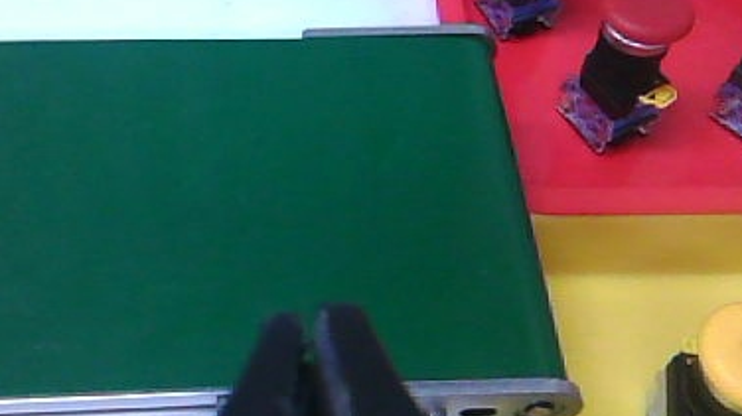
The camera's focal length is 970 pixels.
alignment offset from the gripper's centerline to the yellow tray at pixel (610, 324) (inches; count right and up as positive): [+4.6, -5.6]
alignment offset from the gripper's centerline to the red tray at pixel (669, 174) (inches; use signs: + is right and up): [+6.2, -4.1]
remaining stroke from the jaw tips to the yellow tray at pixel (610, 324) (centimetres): 23.9
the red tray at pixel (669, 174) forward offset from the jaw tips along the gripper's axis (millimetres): 304
